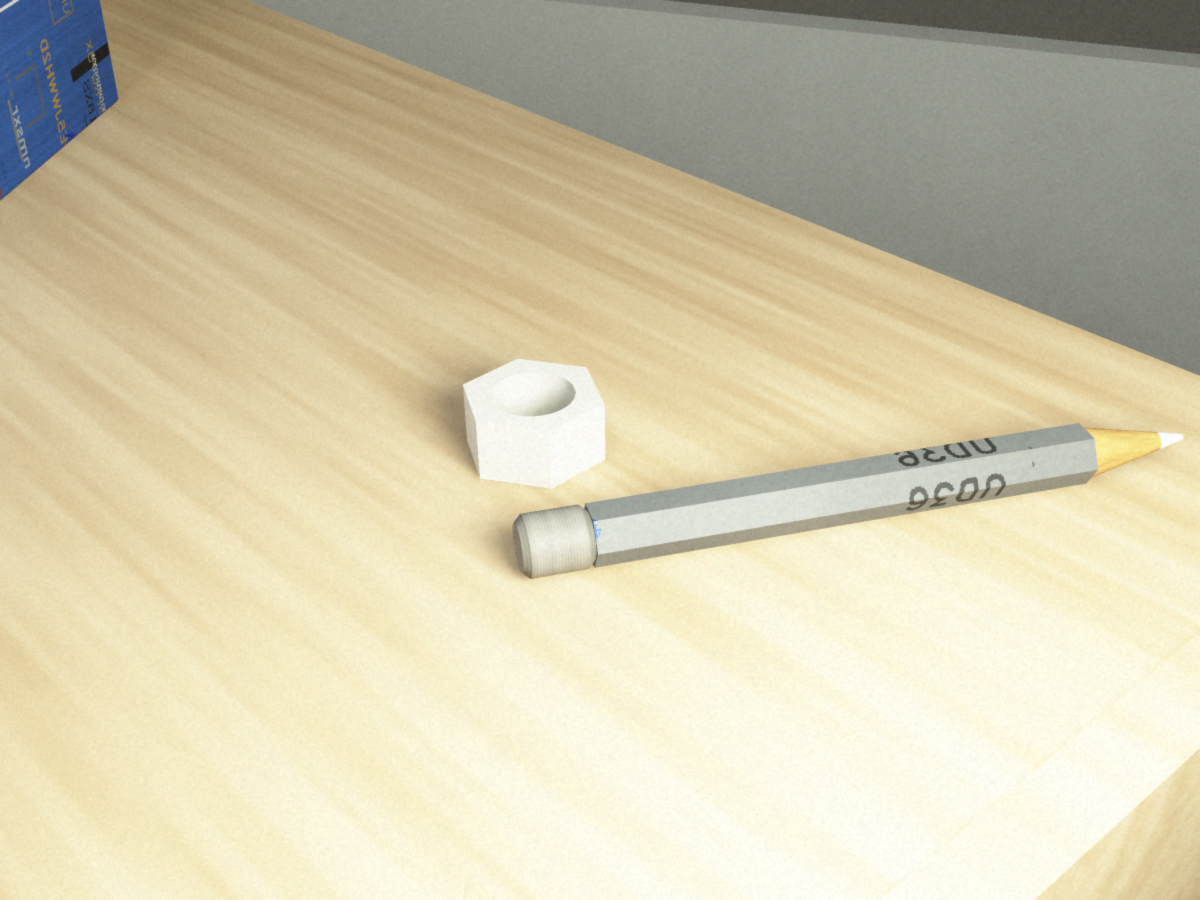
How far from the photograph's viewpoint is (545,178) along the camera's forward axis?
32.9 centimetres

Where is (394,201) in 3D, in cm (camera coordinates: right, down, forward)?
(-4.2, -5.1, 32.0)

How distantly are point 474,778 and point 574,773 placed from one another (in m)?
0.012

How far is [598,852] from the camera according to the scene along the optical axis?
172 mm

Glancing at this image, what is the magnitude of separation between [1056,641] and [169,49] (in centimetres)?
29.4

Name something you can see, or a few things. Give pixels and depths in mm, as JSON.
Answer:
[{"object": "nut", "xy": [534, 438], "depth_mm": 227}]

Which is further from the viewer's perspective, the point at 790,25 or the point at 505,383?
the point at 790,25

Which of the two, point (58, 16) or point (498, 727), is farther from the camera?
point (58, 16)

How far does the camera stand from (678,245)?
0.986 ft

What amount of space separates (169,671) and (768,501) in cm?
8.2

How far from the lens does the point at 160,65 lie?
0.394m

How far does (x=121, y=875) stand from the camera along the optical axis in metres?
0.170

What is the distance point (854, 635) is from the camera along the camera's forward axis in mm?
202

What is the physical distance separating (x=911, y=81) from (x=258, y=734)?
2.191ft

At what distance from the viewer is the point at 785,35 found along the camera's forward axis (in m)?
0.800

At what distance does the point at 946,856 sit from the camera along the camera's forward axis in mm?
170

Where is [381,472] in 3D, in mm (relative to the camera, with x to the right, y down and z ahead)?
(-33, 3, 236)
